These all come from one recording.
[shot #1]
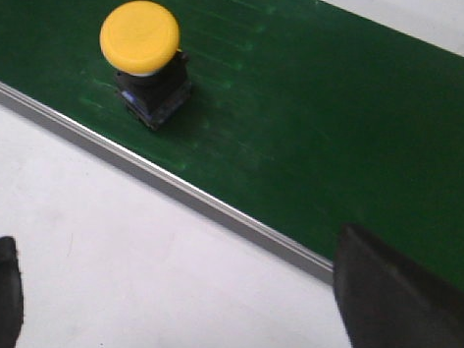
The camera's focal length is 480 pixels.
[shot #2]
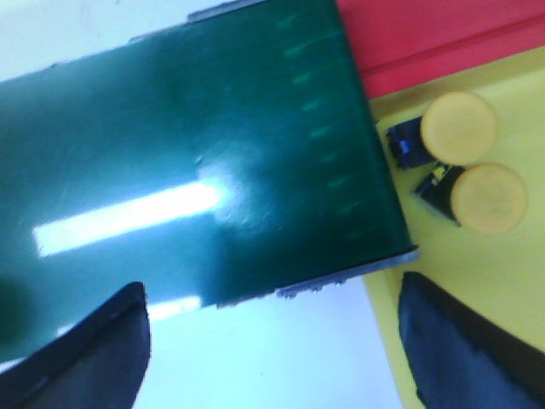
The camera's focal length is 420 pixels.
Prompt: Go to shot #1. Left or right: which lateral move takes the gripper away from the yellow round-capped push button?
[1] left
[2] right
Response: 2

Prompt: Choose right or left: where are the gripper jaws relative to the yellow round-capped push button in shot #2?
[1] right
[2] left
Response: 2

